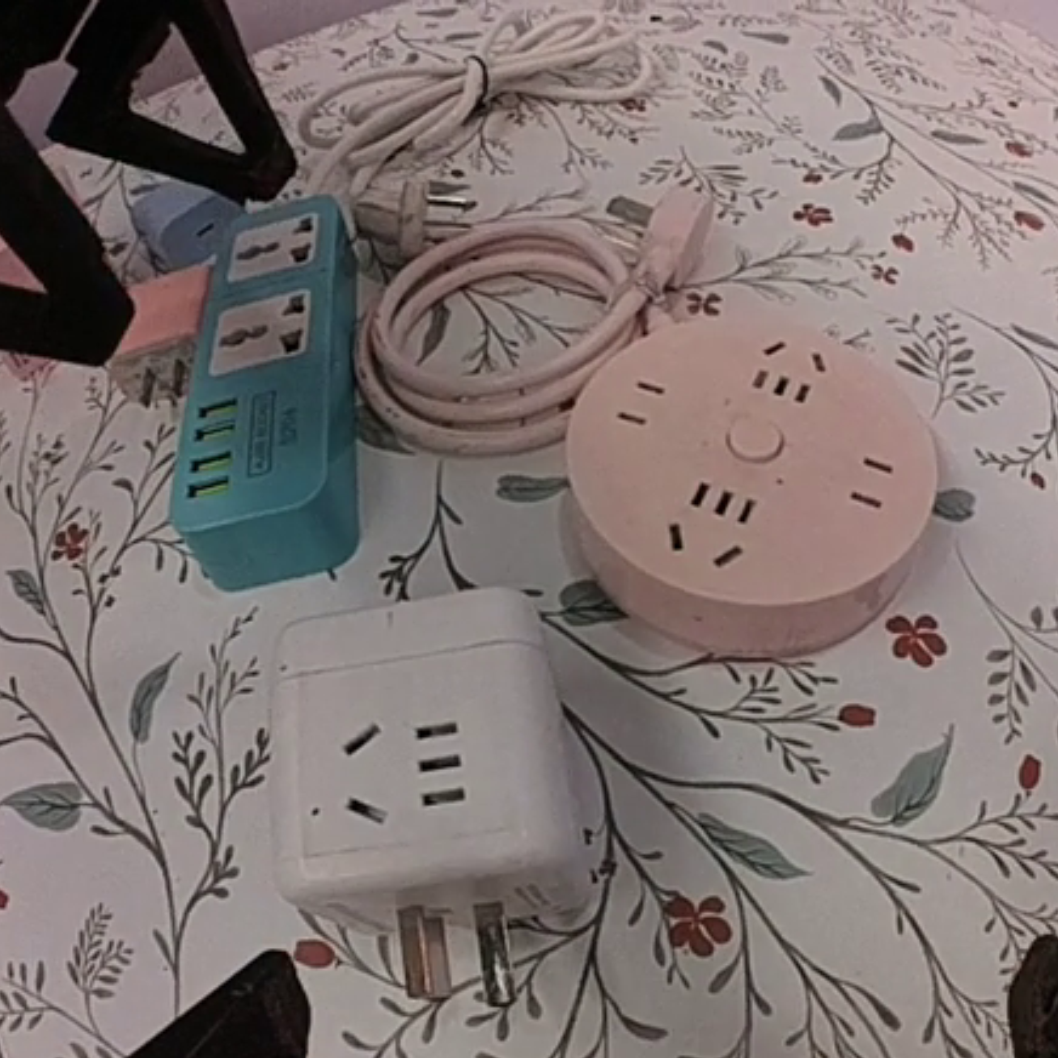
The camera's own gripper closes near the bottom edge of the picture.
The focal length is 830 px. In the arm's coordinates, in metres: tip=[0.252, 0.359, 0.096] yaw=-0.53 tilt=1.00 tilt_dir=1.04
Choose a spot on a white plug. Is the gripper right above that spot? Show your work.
White plug: at (421, 799)
Spot straight below the gripper: (660, 1024)
Error right in the image ≈ -0.040 m
Error up in the image ≈ 0.035 m
Image right, in the arm's axes = (cos(yaw), sin(yaw)) = (cos(-0.53), sin(-0.53)) = (0.863, -0.506)
Image up, in the arm's axes = (-sin(yaw), cos(yaw)) = (0.506, 0.863)
Move = error right × image right + error up × image up = -0.040 × (0.863, -0.506) + 0.035 × (0.506, 0.863) = (-0.017, 0.050) m
Goal = tip + move = (0.252, 0.359) + (-0.017, 0.050) = (0.235, 0.409) m
Distance to move = √((-0.017)² + 0.050²) = 0.053 m
Lined up (within 0.02 m)? 0.053 ≥ 0.02, so no
